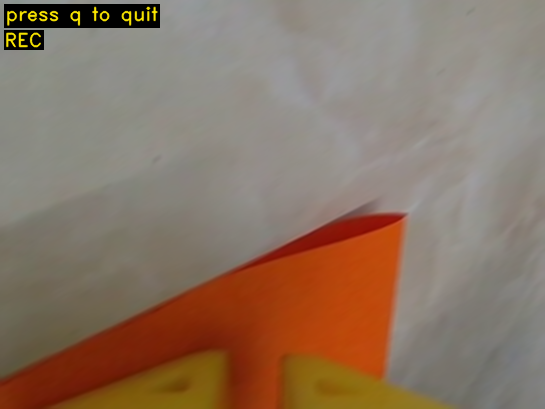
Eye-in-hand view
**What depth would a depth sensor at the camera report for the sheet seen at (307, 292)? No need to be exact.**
Estimated at 4 inches.

